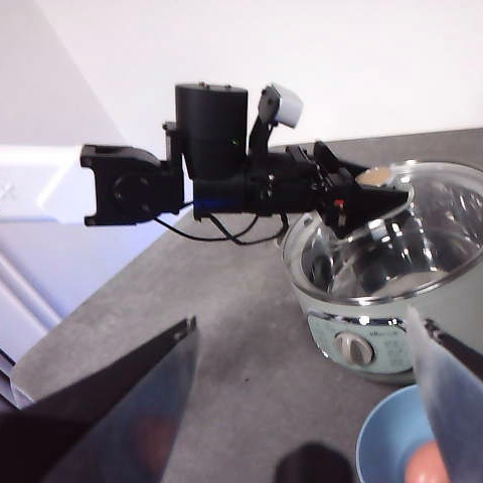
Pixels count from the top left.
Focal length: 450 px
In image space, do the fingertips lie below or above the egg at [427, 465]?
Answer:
above
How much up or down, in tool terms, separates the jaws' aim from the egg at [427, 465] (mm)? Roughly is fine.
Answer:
down 228mm
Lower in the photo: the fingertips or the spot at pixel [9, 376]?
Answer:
the spot at pixel [9, 376]
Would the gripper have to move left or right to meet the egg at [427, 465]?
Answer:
right
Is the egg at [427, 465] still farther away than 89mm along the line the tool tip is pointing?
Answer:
yes
